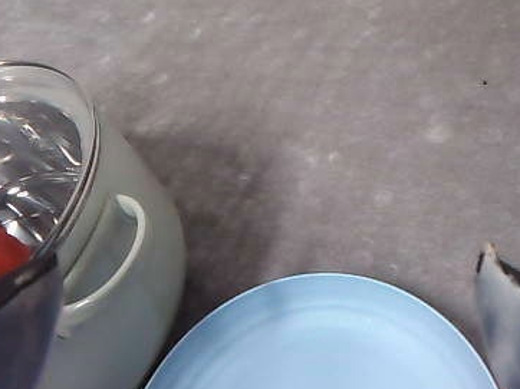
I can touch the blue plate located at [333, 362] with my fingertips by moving four centimetres right, seventeen centimetres down and eighteen centimetres forward.
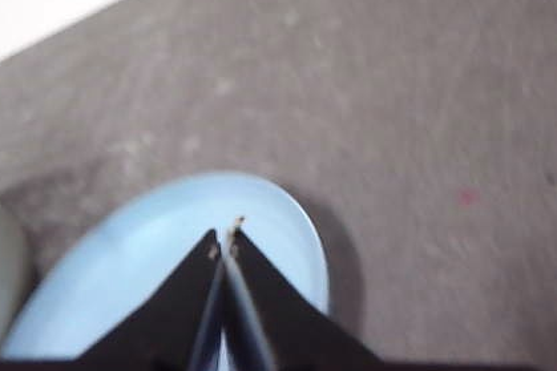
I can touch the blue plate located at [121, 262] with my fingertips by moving six centimetres left, fourteen centimetres down and twenty-one centimetres forward.
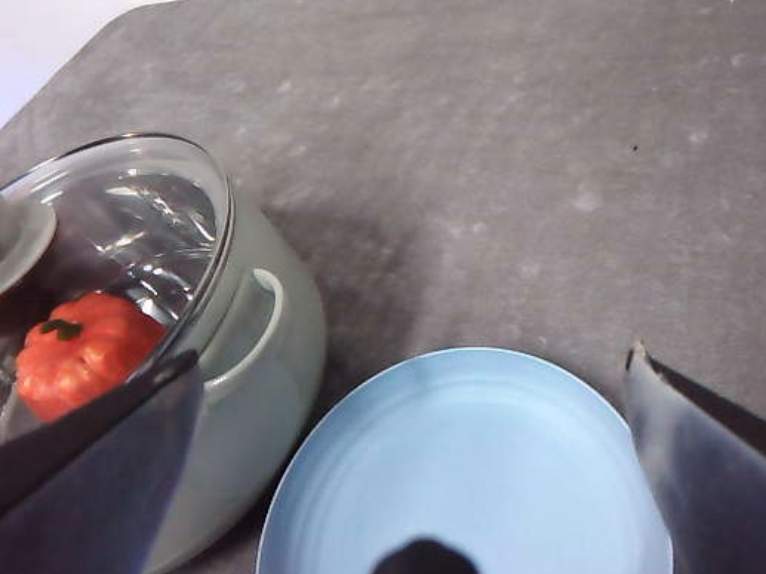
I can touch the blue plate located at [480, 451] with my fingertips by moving four centimetres right, sixteen centimetres down and eighteen centimetres forward.
